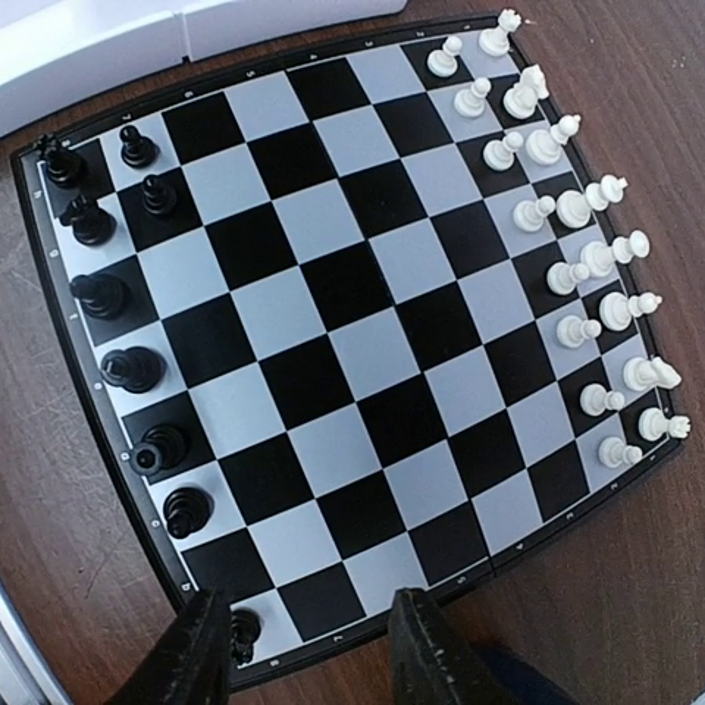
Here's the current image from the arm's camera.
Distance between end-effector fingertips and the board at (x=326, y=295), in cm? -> 14.2
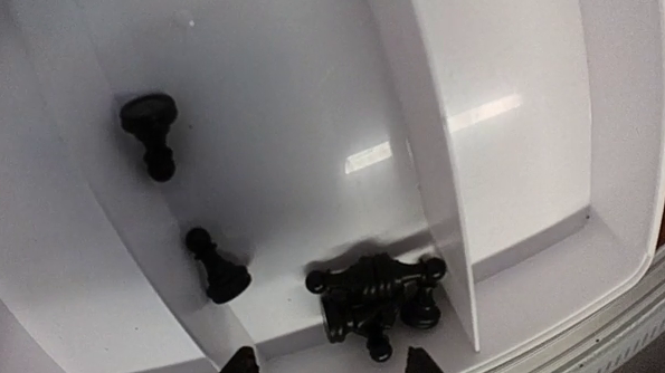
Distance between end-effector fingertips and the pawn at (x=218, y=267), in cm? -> 4.8
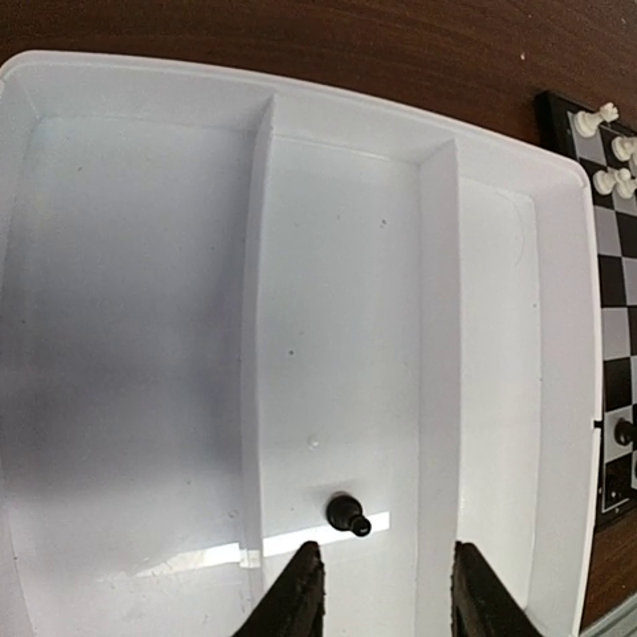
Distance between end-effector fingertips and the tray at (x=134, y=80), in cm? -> 17.1
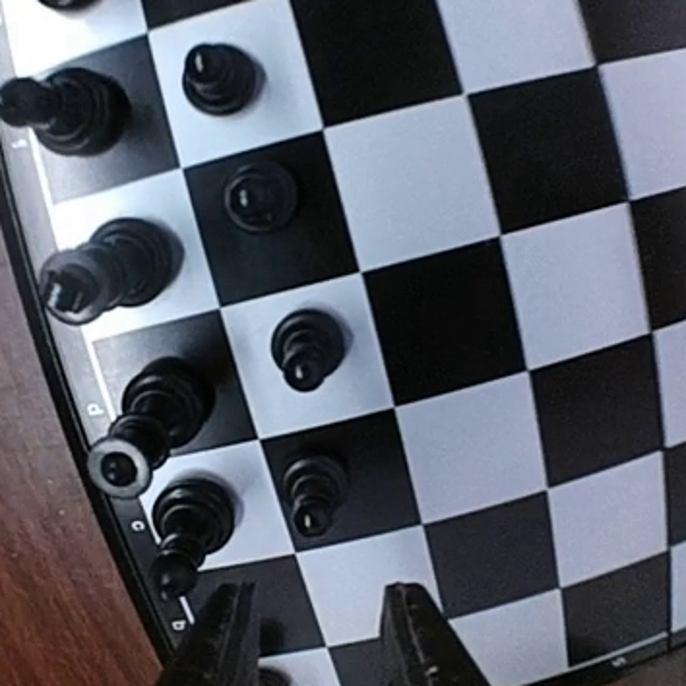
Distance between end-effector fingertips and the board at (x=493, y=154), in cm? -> 9.8
